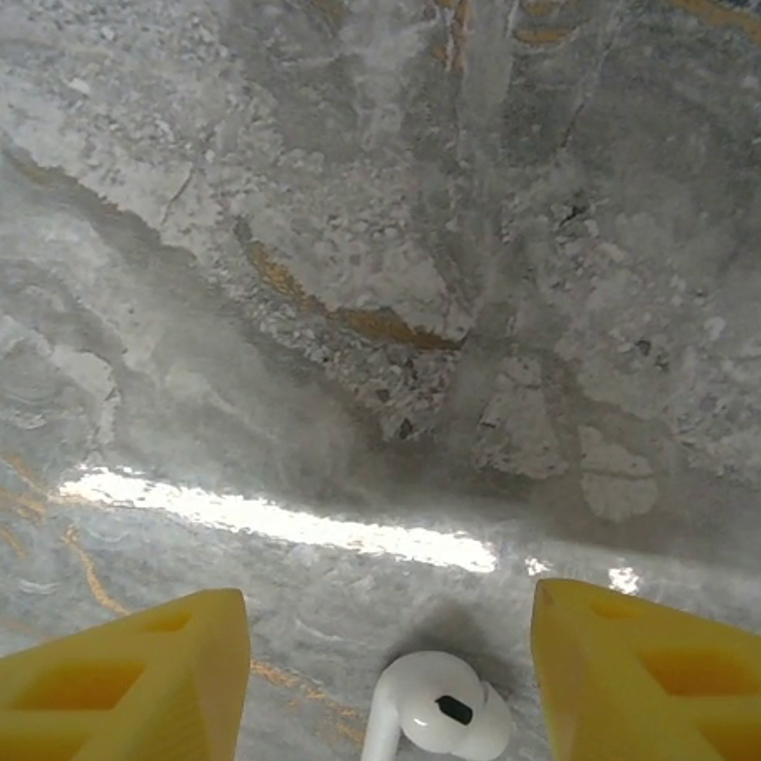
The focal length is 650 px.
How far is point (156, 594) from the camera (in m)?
0.125
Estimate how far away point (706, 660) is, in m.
0.071
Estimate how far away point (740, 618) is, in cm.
10.6
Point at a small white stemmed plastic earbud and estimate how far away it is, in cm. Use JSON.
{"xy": [431, 696], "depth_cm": 11.6}
